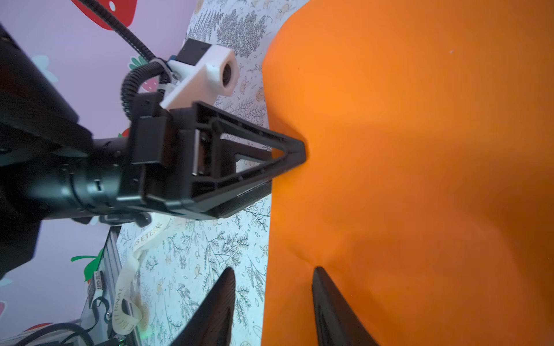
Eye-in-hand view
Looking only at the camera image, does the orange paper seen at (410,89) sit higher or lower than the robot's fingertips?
Higher
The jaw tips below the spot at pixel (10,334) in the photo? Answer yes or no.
No
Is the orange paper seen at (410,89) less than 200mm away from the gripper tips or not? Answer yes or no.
Yes
